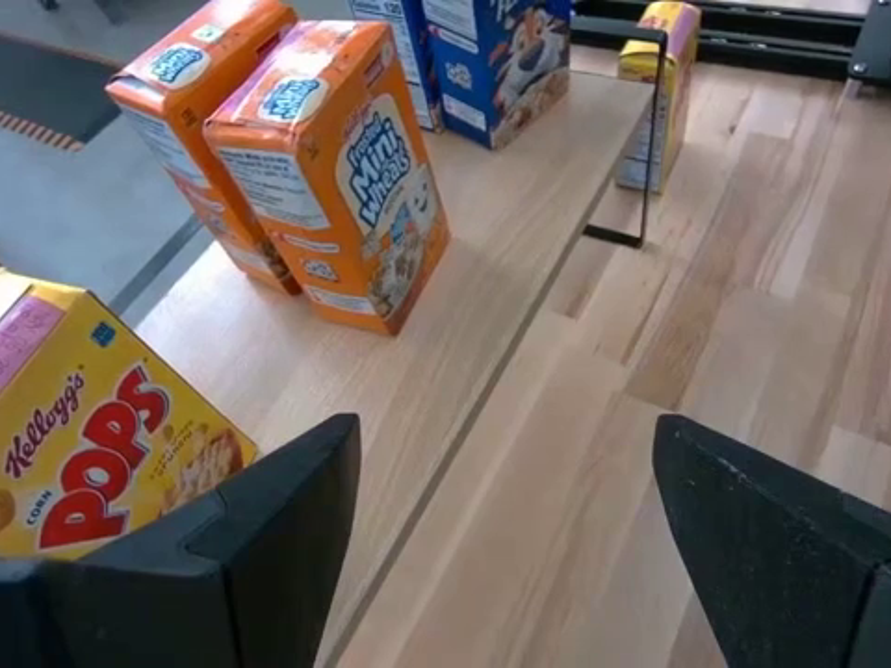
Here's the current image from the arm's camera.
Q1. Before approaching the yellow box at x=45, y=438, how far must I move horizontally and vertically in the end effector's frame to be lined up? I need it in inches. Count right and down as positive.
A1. [-5.4, 1.4]

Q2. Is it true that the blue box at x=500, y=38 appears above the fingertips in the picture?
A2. yes

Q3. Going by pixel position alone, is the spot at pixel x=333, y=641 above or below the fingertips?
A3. below

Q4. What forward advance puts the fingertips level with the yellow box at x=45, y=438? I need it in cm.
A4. 6.2

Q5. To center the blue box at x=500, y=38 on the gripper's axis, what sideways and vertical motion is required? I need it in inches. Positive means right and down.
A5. [0.4, -3.8]

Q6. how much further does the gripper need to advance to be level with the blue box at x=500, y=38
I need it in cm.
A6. 24.2

